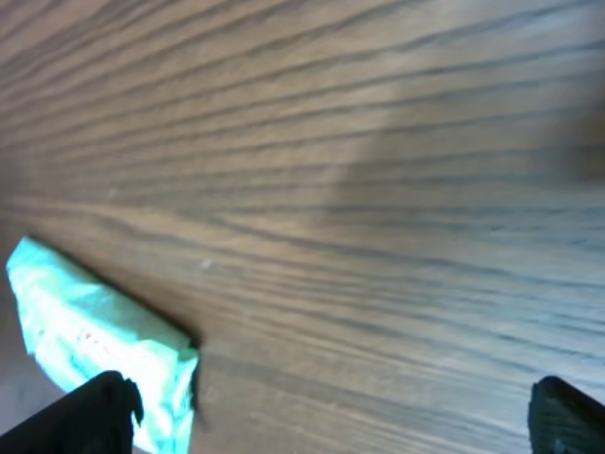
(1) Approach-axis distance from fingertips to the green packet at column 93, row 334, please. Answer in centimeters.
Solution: 11.5 cm
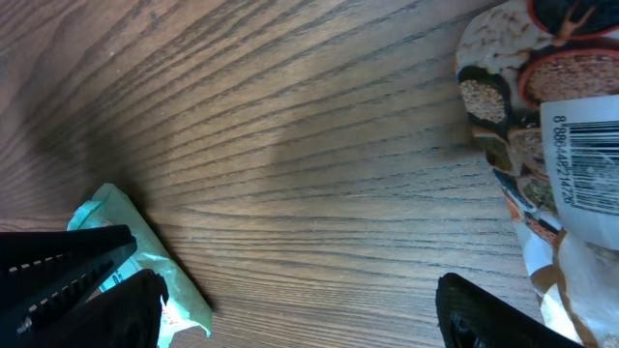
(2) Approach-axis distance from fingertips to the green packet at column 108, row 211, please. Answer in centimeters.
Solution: 10.4 cm
